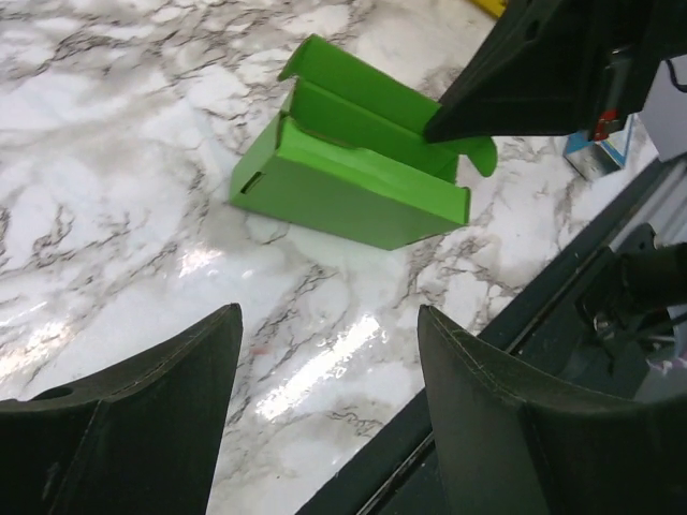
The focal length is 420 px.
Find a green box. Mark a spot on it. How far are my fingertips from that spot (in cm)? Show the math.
Where the fingertips would meet: at (328, 315), depth ≈ 14.9 cm
Green box: at (341, 165), depth ≈ 21.7 cm
Forward = object depth - fingertip depth = 21.7 - 14.9 = 6.8 cm
Right of the fingertips ≈ 0.4 cm
Down from the fingertips ≈ -6.9 cm
Distance = √(forward² + right² + down²) = √(6.8² + 0.4² + (-6.9)²) = 9.7 cm
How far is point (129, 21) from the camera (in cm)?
26.9
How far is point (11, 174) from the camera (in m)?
0.218
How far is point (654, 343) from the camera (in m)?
0.460
